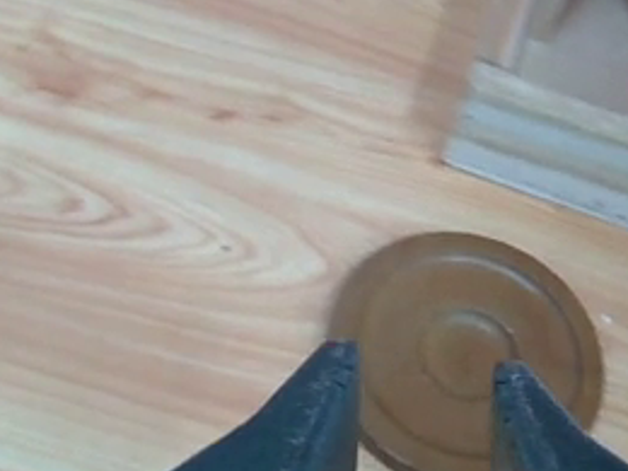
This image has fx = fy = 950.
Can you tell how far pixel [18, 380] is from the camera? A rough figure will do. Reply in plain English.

About 0.34 m.

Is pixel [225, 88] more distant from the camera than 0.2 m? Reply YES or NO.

YES.

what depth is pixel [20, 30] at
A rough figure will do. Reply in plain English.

0.43 m from the camera.

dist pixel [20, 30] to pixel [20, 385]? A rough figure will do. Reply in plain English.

Looks like 0.17 m.

